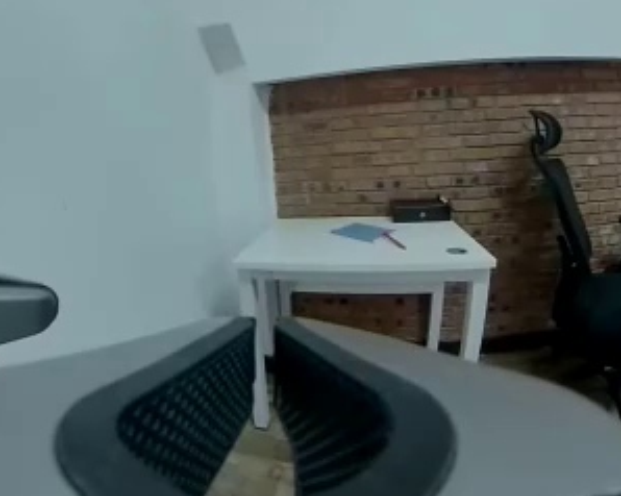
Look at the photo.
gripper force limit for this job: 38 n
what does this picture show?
a robot gripper's view of a room with a white table in front of a brick wall and a black chair off to the right.

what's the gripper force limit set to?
the gripper force limit is 38 n.

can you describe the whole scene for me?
two dark gripper fingers with a textured inner surface fill the bottom of the view. beyond them is a white table holding a flat blue item, a thin red object and a dark box. there's a plain white wall on the left, brick behind the table and a black high-backed chair on the right.

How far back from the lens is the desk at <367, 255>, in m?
1.015

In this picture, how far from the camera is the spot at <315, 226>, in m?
1.384

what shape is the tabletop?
rectangular

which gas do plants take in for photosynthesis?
carbon dioxide

